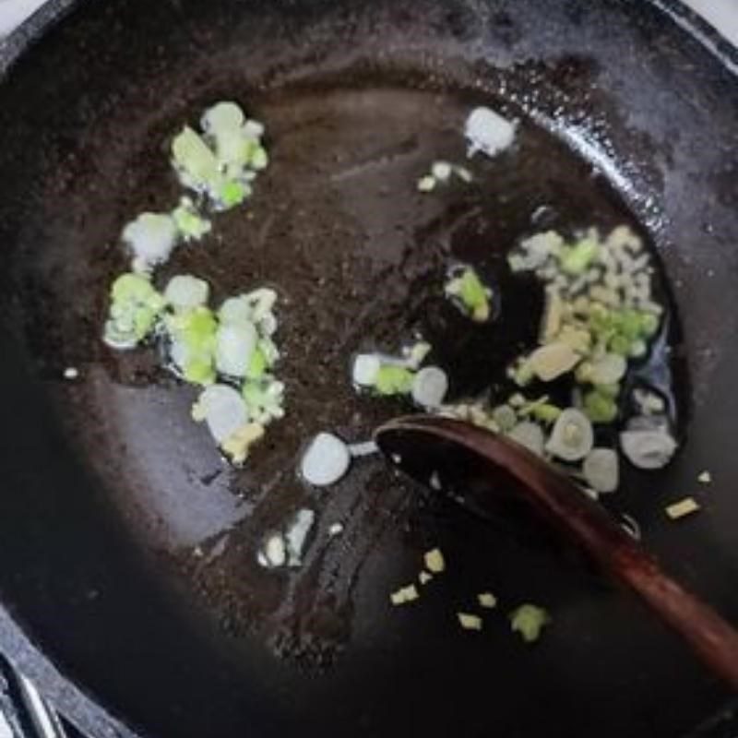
**Question:** What's the minimum gripper opening that fits around the white scallion piece at pixel (150,239)? Tell me briefly.
**Answer:** That'd be about 0.014 m.

